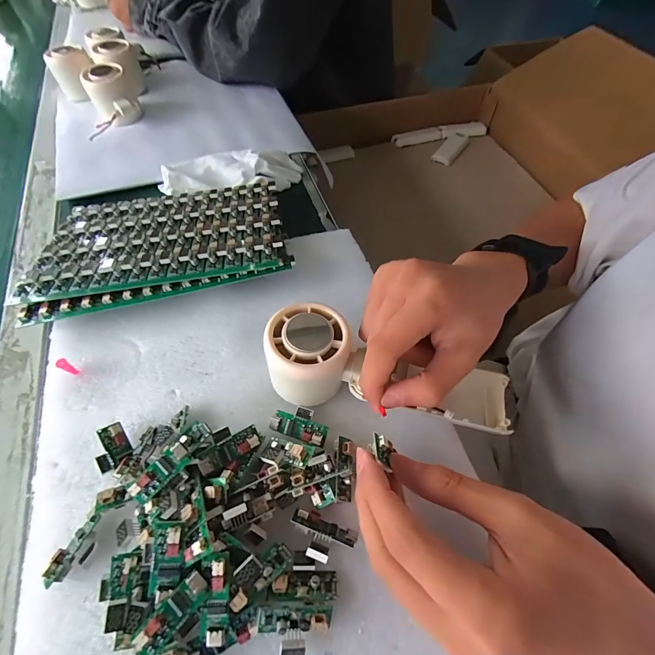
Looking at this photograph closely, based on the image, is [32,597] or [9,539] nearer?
[32,597]

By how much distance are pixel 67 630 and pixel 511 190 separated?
821mm

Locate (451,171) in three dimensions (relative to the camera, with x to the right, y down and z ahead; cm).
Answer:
(25.6, -32.1, 70.6)

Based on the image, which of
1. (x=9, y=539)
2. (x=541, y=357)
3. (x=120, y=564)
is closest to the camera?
(x=120, y=564)

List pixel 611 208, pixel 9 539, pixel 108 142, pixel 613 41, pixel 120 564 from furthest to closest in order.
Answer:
1. pixel 613 41
2. pixel 108 142
3. pixel 611 208
4. pixel 9 539
5. pixel 120 564

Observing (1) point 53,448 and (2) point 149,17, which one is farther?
(2) point 149,17

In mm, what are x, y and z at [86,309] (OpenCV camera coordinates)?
(-194, -14, 276)

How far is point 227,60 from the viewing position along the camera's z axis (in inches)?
20.03

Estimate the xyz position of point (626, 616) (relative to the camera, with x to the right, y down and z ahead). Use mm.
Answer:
(126, 122, 144)

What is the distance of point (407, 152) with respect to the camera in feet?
2.453

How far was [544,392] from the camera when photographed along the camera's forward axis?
1.018 feet

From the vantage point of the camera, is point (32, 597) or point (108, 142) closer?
point (32, 597)

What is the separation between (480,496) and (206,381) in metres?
0.194

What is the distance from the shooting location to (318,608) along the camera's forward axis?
0.180 m

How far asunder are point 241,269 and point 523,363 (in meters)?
0.304

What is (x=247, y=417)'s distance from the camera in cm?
23.9

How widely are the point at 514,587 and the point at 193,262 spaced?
0.292m

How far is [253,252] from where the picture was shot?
11.68 inches

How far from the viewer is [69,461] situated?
0.227m

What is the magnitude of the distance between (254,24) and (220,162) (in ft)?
0.737

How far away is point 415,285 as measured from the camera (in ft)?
0.641

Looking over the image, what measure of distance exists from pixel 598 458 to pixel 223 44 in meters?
0.656

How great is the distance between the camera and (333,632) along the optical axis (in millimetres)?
182
